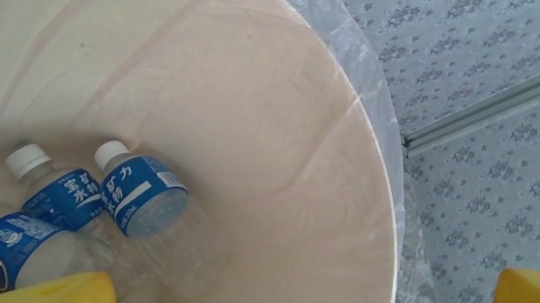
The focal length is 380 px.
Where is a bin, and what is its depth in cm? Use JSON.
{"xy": [174, 56], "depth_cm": 27.9}
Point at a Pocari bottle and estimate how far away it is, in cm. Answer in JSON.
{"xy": [149, 202], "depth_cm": 31.5}
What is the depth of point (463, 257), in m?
0.80
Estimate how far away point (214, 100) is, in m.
0.30
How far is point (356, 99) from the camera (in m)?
0.25
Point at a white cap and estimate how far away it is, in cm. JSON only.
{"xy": [31, 156], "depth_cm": 32.6}
